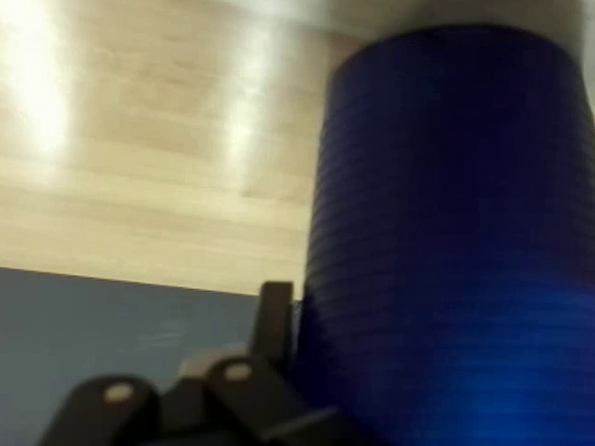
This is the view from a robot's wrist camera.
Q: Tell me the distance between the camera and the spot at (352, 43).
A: 15.1 centimetres
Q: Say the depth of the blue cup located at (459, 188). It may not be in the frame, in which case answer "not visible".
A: 12.5 centimetres
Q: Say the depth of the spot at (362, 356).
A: 11.9 centimetres
